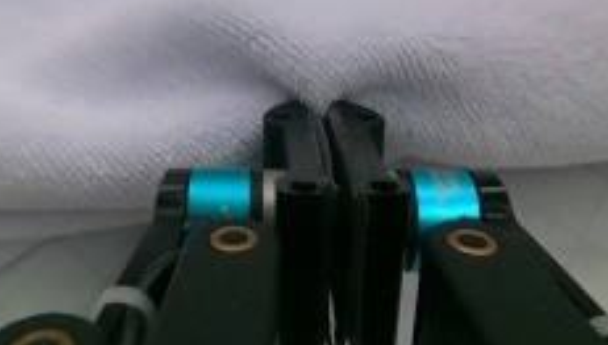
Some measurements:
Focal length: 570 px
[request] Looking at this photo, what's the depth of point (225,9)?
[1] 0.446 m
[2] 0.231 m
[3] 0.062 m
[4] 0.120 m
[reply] [4]
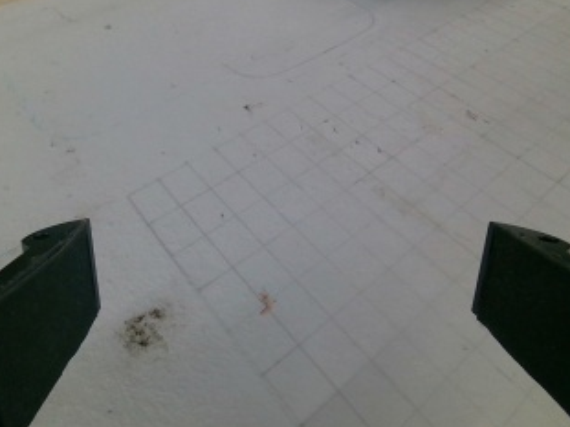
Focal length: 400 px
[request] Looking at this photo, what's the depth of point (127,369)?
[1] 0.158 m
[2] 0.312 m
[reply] [1]
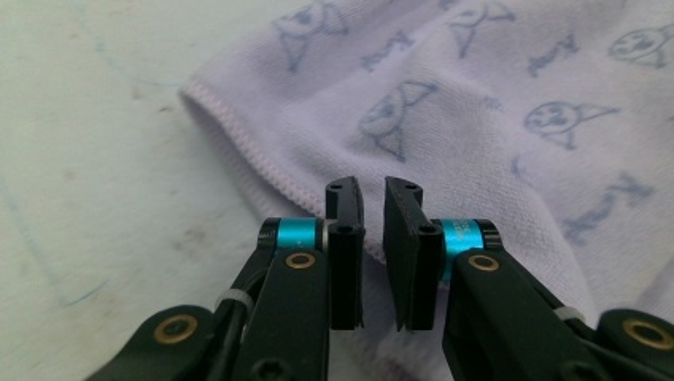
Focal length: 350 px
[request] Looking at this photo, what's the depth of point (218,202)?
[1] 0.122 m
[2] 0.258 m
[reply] [1]
